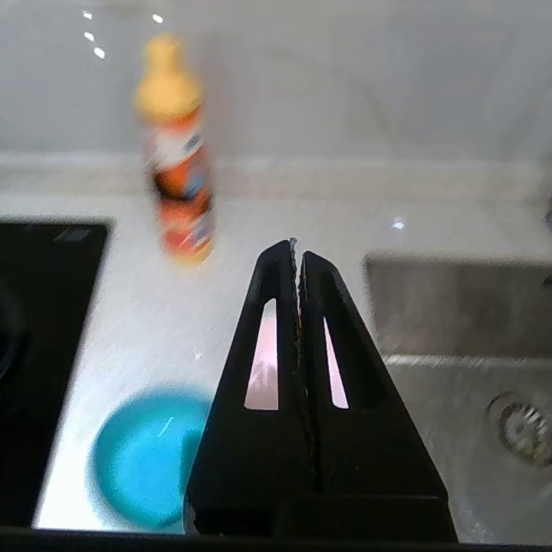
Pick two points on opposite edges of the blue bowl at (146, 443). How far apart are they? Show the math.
Physical size: about 10.4 cm
Edge pixels: (127, 520), (161, 390)
Apparent size = sqrt((161 - 127)^2 + (520 - 390)^2) = 134 px
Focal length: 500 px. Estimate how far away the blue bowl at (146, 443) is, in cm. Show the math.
Depth = focal length * physical size / apparent size = 500 * 10.4 / 134 = 38.8 cm
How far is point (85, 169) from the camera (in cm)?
62.3
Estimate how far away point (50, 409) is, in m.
0.448
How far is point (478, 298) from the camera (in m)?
0.619
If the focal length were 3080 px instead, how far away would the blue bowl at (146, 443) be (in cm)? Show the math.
Depth = focal length * physical size / apparent size = 3080 * 10.4 / 134 = 239.0 cm
